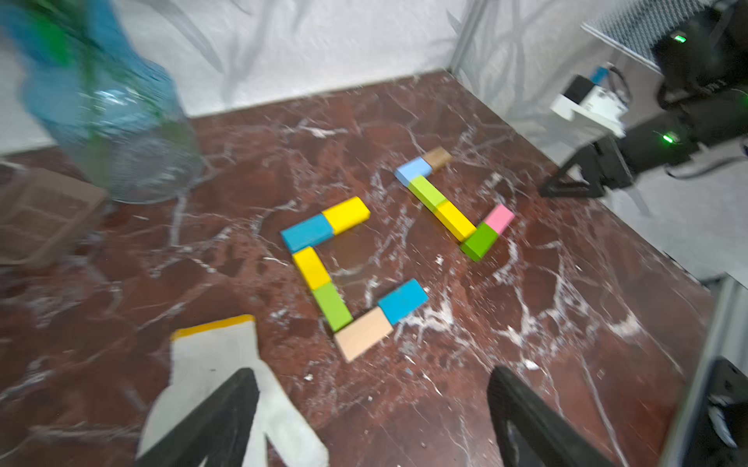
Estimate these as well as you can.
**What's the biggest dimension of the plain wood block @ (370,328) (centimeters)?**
6.1

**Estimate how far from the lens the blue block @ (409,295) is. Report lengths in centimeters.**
32.0

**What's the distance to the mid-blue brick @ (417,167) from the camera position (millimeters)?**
450

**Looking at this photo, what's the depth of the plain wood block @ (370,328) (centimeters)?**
29.0

